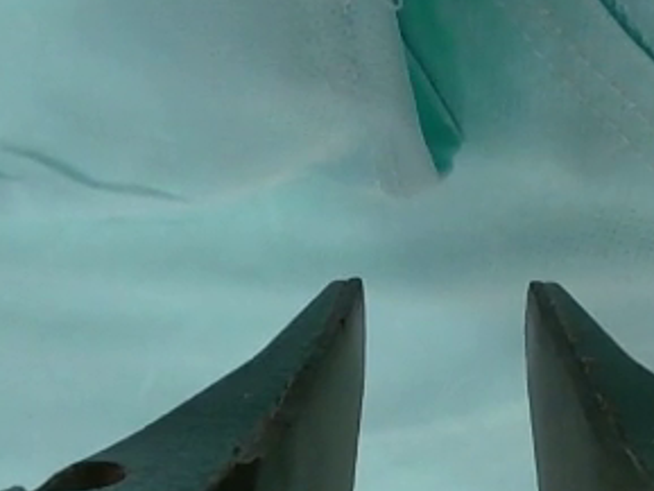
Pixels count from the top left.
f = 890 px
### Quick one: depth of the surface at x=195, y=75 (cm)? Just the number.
17.3

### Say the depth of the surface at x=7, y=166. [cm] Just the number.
22.5

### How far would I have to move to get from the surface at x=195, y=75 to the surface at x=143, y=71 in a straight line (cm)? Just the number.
1.3

